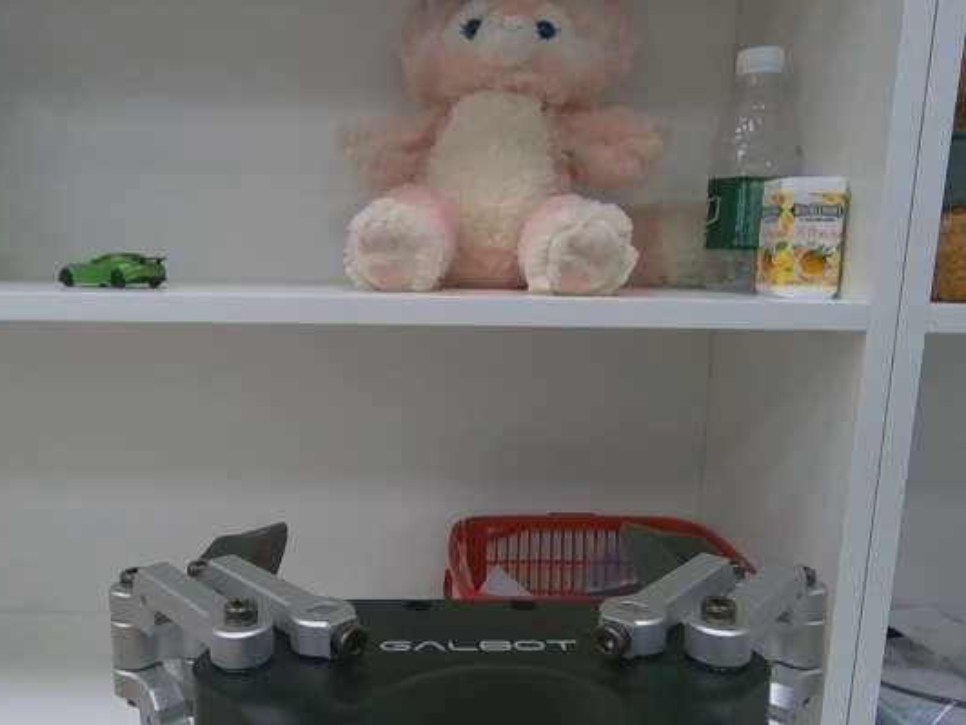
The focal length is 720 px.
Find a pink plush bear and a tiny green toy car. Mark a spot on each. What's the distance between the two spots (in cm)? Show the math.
Pink plush bear: at (511, 59), depth ≈ 53.5 cm
Tiny green toy car: at (118, 268), depth ≈ 49.8 cm
Difference in the image plane ≈ 32.3 cm
Depth difference = 53.5 - 49.8 = 3.7 cm
Distance = sqrt(difference in the image plane^2 + depth difference^2) = sqrt(32.3^2 + 3.7^2) = 32.5 cm
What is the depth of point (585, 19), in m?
0.560
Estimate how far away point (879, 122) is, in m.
0.439
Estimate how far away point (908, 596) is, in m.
0.738
